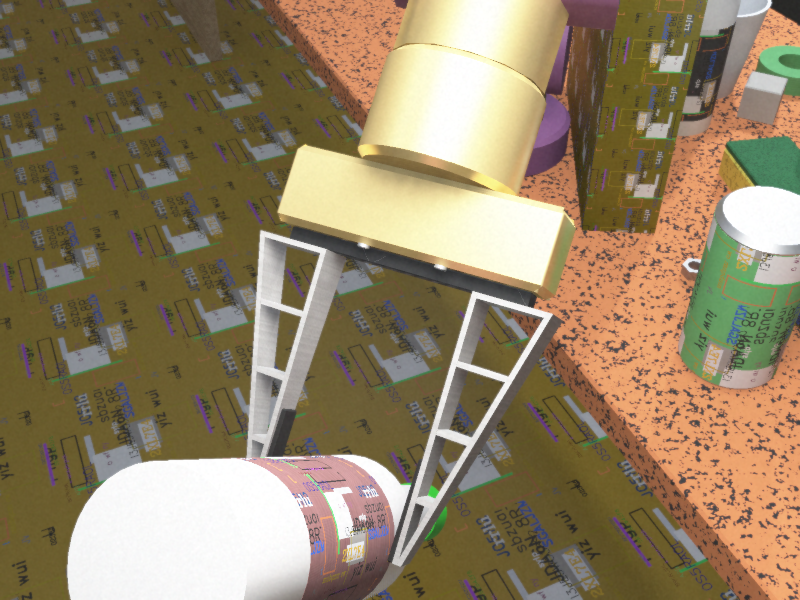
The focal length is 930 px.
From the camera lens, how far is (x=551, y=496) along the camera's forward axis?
5.239ft

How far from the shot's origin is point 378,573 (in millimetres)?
352

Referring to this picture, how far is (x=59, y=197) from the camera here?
225.2 centimetres

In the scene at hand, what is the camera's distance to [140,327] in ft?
6.274

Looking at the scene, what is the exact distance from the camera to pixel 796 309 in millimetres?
573

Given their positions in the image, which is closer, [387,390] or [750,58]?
[750,58]

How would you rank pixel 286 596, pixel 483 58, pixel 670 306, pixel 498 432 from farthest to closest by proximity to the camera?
1. pixel 498 432
2. pixel 670 306
3. pixel 483 58
4. pixel 286 596

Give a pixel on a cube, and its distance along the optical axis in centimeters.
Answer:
(762, 98), 84.9 centimeters

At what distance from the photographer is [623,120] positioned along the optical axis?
675 mm

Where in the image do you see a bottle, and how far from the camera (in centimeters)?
[241, 530], 25.7 centimeters

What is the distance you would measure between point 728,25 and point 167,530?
2.258ft

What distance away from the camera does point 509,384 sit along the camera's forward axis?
34.5 centimetres

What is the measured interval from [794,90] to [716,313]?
16.58 inches

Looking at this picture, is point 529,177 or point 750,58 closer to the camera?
point 529,177

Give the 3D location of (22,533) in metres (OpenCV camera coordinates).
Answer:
(-0.626, 0.387, 1.544)

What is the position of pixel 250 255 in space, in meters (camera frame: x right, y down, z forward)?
(-0.335, -0.100, 2.085)

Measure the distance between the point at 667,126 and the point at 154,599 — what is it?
0.532m

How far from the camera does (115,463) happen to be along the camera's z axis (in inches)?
65.04

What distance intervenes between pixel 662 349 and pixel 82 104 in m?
2.280
